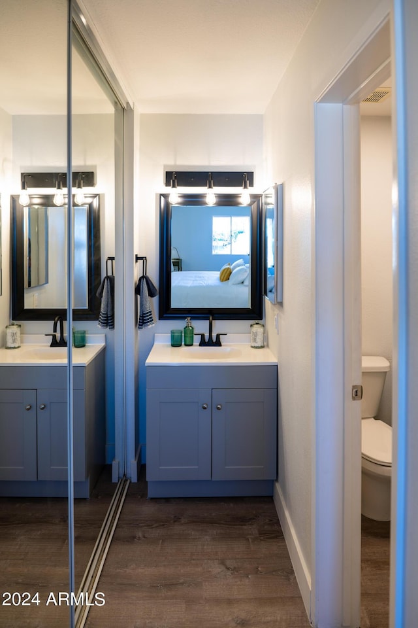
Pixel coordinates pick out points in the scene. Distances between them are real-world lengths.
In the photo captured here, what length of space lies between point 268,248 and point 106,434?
1.49 m

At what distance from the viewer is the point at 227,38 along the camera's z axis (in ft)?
6.62

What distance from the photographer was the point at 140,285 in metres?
2.94

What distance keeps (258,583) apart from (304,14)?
8.19 ft

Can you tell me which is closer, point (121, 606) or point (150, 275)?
point (121, 606)

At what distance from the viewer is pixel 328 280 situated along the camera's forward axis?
1694mm

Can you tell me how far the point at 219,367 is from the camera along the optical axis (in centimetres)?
259

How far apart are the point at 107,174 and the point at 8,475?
1.60 meters

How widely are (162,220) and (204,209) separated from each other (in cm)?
31

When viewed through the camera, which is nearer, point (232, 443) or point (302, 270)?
point (302, 270)

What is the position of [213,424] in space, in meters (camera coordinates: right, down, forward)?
(0.03, 0.67, 2.62)

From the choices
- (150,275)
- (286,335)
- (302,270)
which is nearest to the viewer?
(302,270)

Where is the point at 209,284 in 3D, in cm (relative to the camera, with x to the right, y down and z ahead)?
(0, -21, 312)

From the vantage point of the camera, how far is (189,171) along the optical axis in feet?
10.0

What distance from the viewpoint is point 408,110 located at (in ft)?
3.23

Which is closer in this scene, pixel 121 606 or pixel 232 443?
pixel 121 606

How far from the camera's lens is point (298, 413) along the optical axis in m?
2.07

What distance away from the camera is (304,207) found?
74.9 inches

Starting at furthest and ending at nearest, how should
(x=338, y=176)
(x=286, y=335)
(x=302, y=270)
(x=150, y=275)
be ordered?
(x=150, y=275) → (x=286, y=335) → (x=302, y=270) → (x=338, y=176)

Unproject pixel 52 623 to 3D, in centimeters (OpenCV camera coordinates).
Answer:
(-51, 102, 142)

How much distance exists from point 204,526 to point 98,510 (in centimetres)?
61

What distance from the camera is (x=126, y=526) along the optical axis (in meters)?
2.40

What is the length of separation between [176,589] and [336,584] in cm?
71
